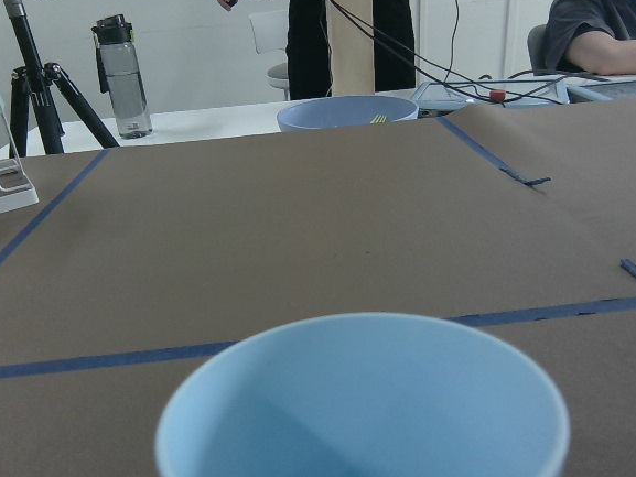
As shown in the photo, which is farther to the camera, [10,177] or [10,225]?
[10,177]

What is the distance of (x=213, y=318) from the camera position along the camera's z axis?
28.3 cm

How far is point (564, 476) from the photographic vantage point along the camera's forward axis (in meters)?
0.182

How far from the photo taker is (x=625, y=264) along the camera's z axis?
302mm

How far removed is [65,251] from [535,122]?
1.612 ft

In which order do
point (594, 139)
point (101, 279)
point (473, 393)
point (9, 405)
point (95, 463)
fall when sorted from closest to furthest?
1. point (473, 393)
2. point (95, 463)
3. point (9, 405)
4. point (101, 279)
5. point (594, 139)

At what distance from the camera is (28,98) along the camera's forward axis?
2.361 ft

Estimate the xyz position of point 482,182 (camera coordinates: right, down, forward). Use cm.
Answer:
(13.8, -4.7, 43.2)

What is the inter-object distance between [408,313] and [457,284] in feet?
0.131

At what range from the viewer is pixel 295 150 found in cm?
55.0

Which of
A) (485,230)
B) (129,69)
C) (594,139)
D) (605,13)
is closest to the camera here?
(485,230)

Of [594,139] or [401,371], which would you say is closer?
[401,371]

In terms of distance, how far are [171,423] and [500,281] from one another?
217 millimetres

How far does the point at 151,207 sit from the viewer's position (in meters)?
0.436

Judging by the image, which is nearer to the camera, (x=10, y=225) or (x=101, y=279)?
(x=101, y=279)

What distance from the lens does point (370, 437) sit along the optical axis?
0.523ft

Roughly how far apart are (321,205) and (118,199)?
188mm

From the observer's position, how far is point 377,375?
15.9 centimetres

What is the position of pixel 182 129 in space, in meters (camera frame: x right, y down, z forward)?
(-0.289, -0.233, 1.088)

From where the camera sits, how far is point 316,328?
0.521 feet

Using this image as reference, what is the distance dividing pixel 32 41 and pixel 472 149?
0.598 metres

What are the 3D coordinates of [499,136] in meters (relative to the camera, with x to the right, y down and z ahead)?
(0.189, -0.107, 0.536)

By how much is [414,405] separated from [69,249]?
1.010ft
